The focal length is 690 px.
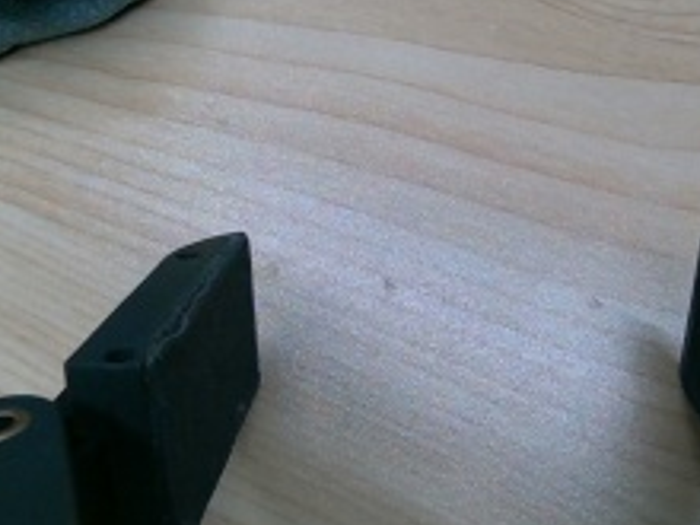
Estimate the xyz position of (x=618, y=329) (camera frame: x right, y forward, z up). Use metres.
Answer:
(0.042, 0.105, -0.010)

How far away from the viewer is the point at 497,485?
0.096 m

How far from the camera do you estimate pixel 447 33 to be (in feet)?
0.453

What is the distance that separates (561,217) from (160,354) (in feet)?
0.245

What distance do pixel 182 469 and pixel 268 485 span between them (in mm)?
31

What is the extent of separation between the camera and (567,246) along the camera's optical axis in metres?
0.113

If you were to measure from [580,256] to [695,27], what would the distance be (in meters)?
0.061

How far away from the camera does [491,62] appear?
0.438 feet

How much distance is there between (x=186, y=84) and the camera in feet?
0.447

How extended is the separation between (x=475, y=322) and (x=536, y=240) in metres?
0.019

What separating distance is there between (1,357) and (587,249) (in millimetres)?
94

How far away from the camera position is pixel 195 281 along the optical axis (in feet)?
0.258

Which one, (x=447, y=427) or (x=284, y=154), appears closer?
(x=447, y=427)

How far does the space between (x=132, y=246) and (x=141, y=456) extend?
60 mm

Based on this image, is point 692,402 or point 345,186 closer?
point 692,402

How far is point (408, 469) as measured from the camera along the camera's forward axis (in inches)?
3.85

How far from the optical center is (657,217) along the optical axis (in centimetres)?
11.4

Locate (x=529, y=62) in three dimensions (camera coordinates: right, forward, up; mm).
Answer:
(35, 133, 39)

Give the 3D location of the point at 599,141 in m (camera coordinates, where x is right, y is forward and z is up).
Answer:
(0.046, 0.123, 0.022)

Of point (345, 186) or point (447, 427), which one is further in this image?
point (345, 186)

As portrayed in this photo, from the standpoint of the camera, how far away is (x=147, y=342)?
0.220 feet
